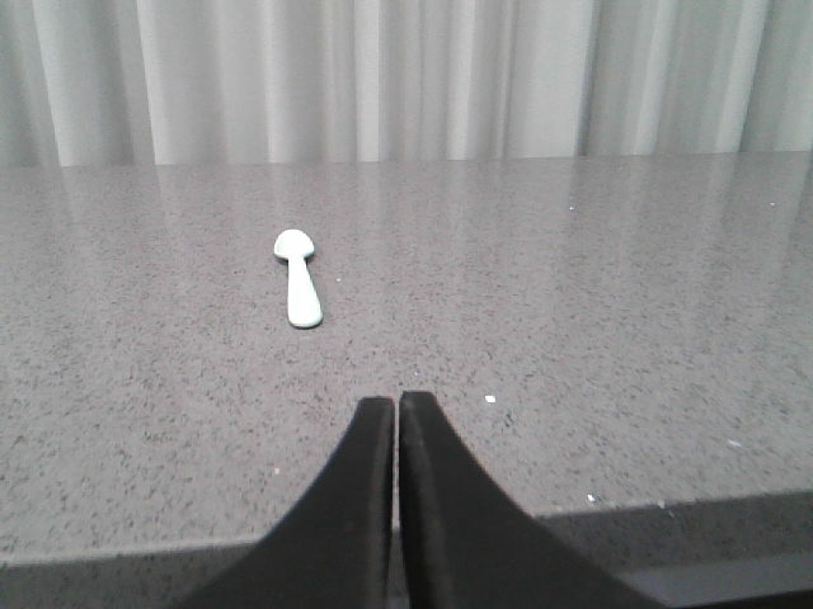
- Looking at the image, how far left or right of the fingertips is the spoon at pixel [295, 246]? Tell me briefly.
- Just about 2.8 inches to the left.
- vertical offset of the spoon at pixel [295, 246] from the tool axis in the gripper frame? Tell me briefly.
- Move 3.7 inches down.
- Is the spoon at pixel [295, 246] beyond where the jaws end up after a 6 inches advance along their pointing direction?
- Yes.
